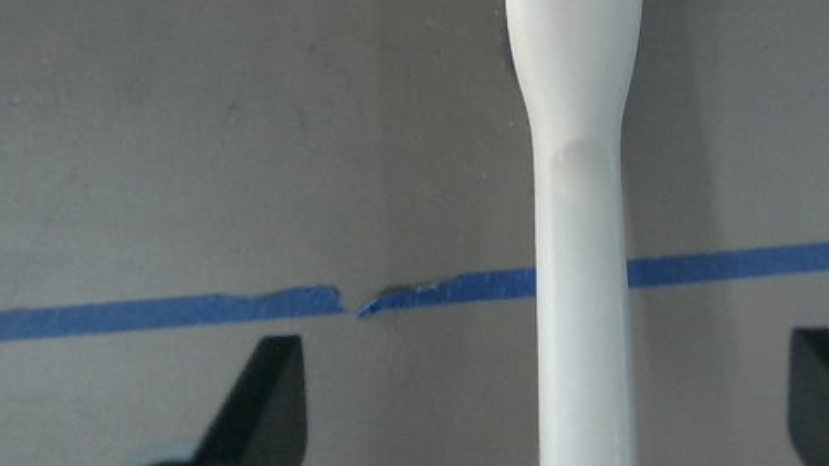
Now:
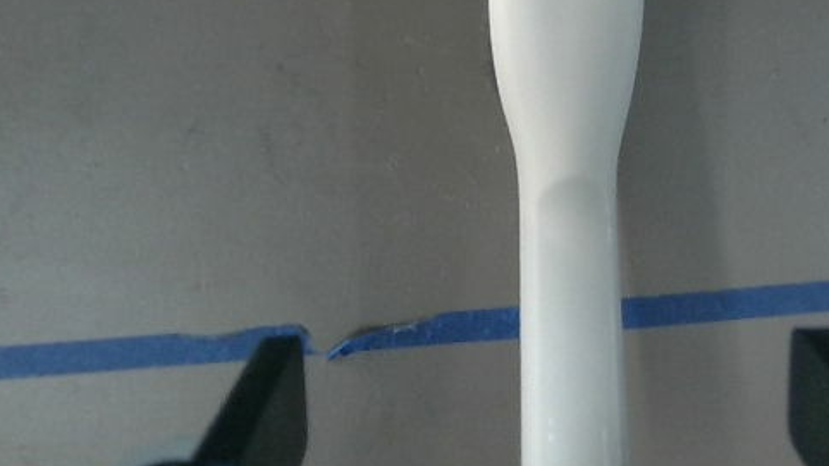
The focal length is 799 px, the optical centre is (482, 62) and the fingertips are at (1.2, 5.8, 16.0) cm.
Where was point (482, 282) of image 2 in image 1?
[498, 246]
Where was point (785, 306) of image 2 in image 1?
[776, 267]
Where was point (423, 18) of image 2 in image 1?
[443, 3]
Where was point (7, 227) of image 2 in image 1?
[64, 197]
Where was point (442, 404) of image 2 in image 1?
[463, 358]
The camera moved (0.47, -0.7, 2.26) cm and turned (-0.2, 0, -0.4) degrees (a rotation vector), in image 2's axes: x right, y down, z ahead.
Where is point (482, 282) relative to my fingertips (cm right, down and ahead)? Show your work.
In image 1: (498, 246)
Lens distortion: small
Corrected for the turn = (498, 246) rotated by (0.2, 0, 0.4) degrees = (497, 243)
Shift in y = 243 - 282 = -39 px
Pixels from centre = 243 - 62 = 181 px
Depth = (focal length × move down - pixels from centre × move ahead) / shift = (799 × (-0.7) - 181 × 2.26) / (-39) = (-559.3 - 409.06) / (-39) = -968.36 / (-39) = 24.8 cm
Right of the camera = (x - centre x) × depth / focal length = (482 - 482) × 24.8 / 799 = 0.0 cm
Down from the camera = (y - centre y) × depth / focal length = (282 - 62) × 24.8 / 799 = 6.8 cm
Offset = (right, down, depth) - fingertips = (0.0, 6.8, 24.8) - (1.2, 5.8, 16.0) = (-1.2, 1.0, 8.8) cm
Between the fingers? no
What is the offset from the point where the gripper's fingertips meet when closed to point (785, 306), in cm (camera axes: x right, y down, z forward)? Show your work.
In image 1: (776, 267)
Lens distortion: small
Corrected for the turn = (776, 267) rotated by (0.2, 0, 0.4) degrees = (774, 266)
Shift in y = 266 - 306 = -40 px
Pixels from centre = 266 - 62 = 204 px
Depth = (focal length × move down - pixels from centre × move ahead) / shift = (799 × (-0.7) - 204 × 2.26) / (-40) = (-559.3 - 461.04) / (-40) = -1020.34 / (-40) = 25.5 cm
Right of the camera = (x - centre x) × depth / focal length = (785 - 482) × 25.5 / 799 = 9.7 cm
Down from the camera = (y - centre y) × depth / focal length = (306 - 62) × 25.5 / 799 = 7.8 cm
Offset = (right, down, depth) - fingertips = (9.7, 7.8, 25.5) - (1.2, 5.8, 16.0) = (8.5, 2.0, 9.5) cm
Between the fingers? no
